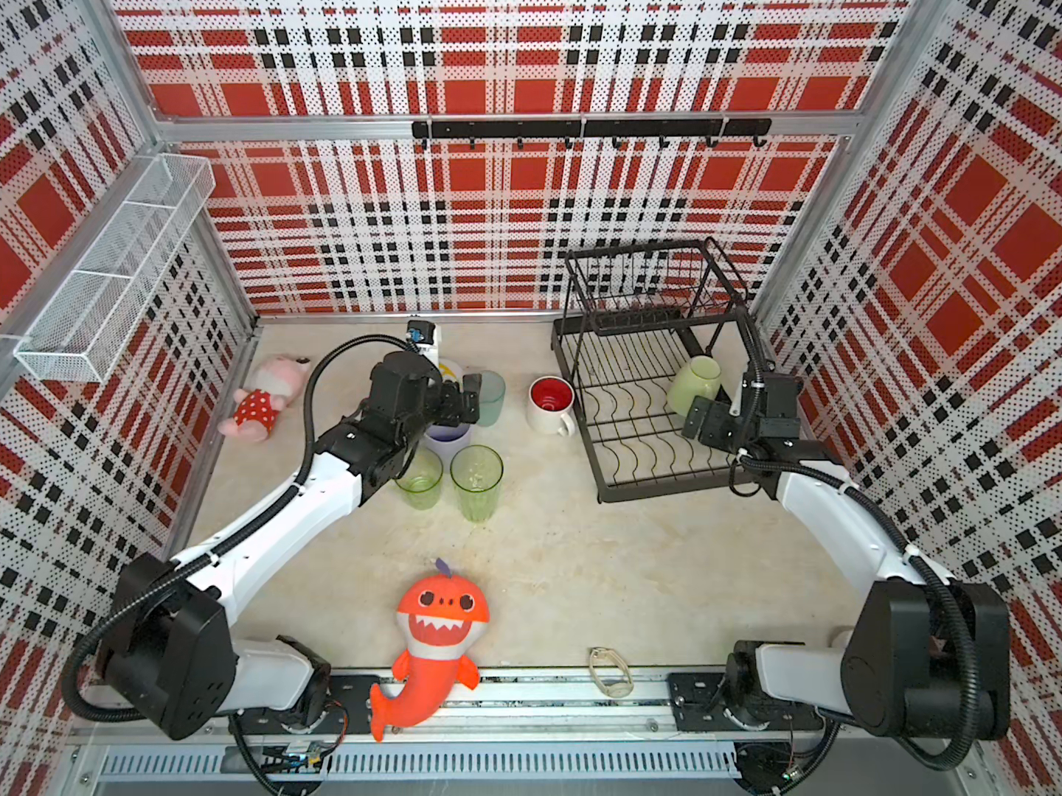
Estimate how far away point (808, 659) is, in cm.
56.0
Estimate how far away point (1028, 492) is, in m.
0.660
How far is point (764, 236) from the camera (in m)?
1.118
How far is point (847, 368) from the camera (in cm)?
99.4
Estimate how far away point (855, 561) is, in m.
0.488
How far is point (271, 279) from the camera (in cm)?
119.2
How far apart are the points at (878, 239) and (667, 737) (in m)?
0.847
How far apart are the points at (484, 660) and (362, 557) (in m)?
0.253
